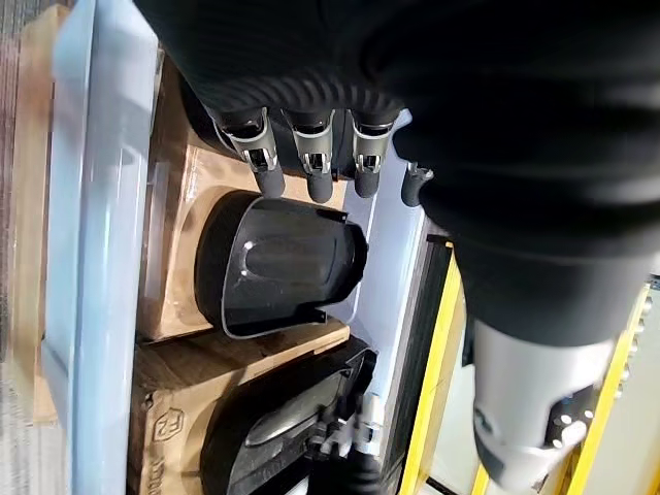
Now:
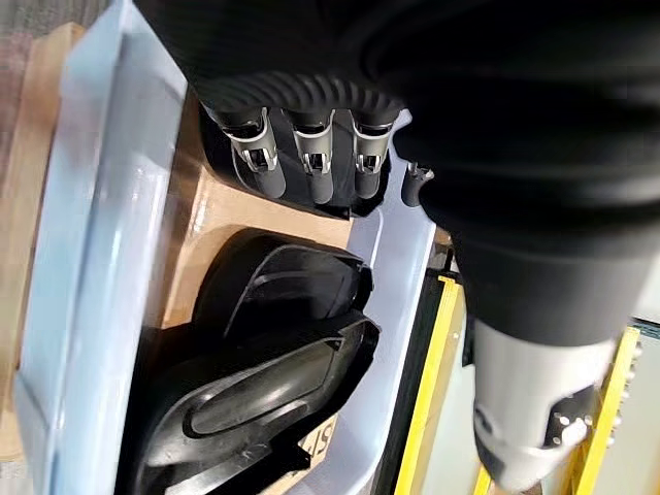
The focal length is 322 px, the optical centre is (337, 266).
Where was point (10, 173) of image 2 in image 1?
[16, 157]
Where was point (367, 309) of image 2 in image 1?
[365, 271]
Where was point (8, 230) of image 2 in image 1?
[21, 212]
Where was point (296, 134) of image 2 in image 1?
on the gripper
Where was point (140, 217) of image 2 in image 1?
[127, 176]
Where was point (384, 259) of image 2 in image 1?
[378, 221]
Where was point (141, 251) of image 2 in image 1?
[132, 207]
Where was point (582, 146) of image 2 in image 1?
on the gripper
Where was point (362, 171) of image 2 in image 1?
on the gripper
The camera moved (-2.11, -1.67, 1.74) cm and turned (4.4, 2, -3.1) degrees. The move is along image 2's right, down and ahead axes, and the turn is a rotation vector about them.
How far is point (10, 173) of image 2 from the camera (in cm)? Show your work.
In image 1: (16, 157)
Lens distortion: small
With the camera's turn undone = (16, 157) rotated by (-4.4, -2, 3.1) degrees = (7, 163)
Parallax in y = 163 − 173 = -10 px
Pixels from centre = 163 − 266 = -103 px
Depth = (focal length × move down − pixels from centre × move ahead) / parallax = (322 × (-1.67) − (-103) × 1.74) / (-10) = (-537.74 − (-179.22)) / (-10) = -358.52 / (-10) = 35.9 cm
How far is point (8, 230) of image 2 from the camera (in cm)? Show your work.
In image 1: (21, 212)
Lens distortion: small
With the camera's turn undone = (21, 212) rotated by (-4.4, -2, 3.1) degrees = (5, 218)
Parallax in y = 218 − 230 = -12 px
Pixels from centre = 218 − 266 = -48 px
Depth = (focal length × move down − pixels from centre × move ahead) / parallax = (322 × (-1.67) − (-48) × 1.74) / (-12) = (-537.74 − (-83.52)) / (-12) = -454.22 / (-12) = 37.9 cm
